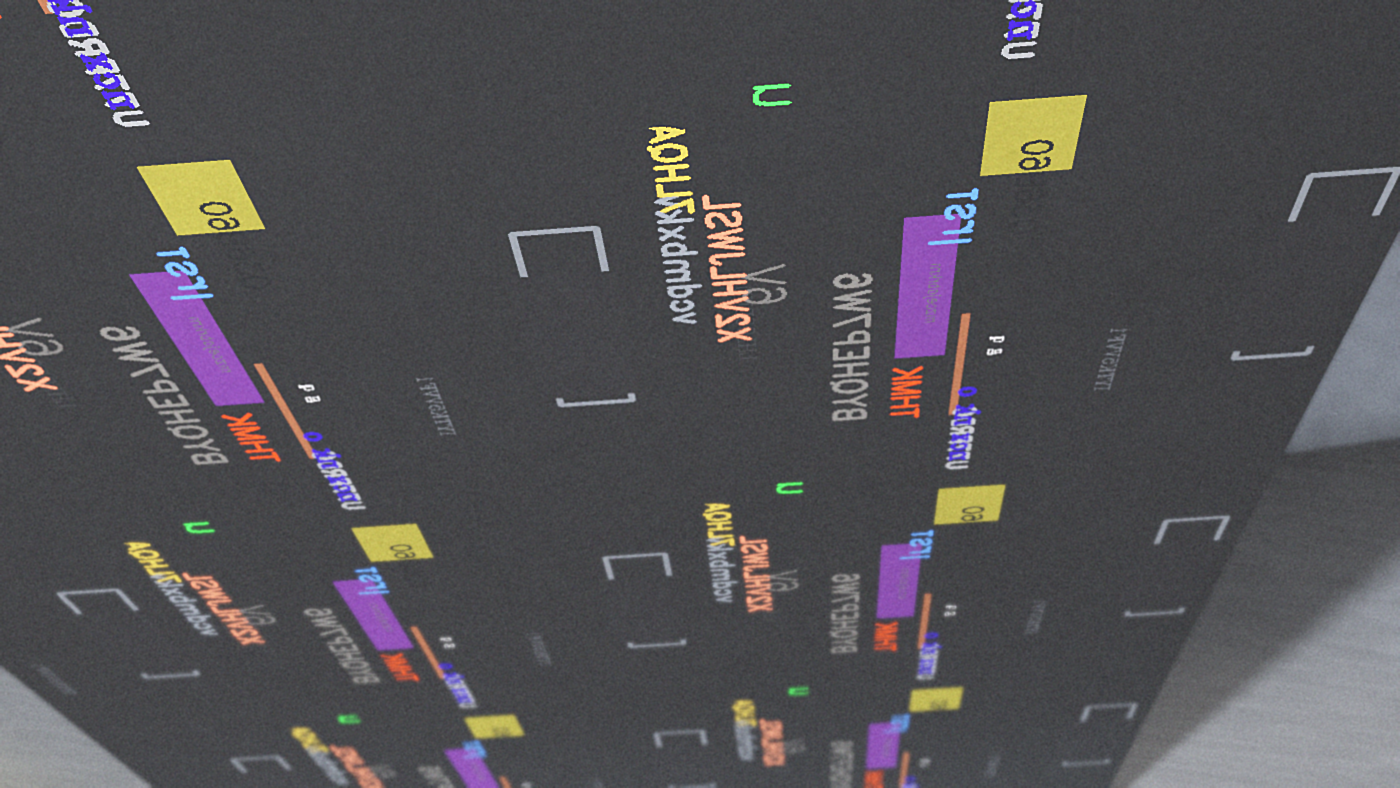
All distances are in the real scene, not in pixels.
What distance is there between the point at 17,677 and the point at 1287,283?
7.67 inches

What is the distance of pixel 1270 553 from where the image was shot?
0.37 meters

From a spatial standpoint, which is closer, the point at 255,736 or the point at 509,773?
the point at 255,736

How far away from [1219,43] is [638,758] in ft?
0.65

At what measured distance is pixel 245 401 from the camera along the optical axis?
183 millimetres

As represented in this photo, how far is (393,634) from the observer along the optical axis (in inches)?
9.62

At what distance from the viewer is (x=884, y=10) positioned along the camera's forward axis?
13.3 cm

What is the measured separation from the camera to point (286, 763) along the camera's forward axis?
0.30 metres

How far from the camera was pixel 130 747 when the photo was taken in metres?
0.28

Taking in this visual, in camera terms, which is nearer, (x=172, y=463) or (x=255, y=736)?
(x=172, y=463)

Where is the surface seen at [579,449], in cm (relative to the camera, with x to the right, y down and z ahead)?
(-1.4, 0.7, 19.6)

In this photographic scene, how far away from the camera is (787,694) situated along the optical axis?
0.27 meters

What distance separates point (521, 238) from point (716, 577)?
8.6 centimetres

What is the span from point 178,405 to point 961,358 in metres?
0.09

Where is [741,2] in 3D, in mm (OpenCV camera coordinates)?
(3, -32, 131)

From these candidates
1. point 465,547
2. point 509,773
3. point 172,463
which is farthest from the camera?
point 509,773

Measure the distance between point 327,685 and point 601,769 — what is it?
0.214 ft

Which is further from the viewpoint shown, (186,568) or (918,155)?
(186,568)

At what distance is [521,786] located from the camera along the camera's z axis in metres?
0.31

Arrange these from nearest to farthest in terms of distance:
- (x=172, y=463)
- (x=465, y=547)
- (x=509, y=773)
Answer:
(x=172, y=463) → (x=465, y=547) → (x=509, y=773)

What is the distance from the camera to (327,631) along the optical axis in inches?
9.54

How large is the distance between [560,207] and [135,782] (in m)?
0.26

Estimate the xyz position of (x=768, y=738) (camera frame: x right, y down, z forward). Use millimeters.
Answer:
(12, 62, 294)
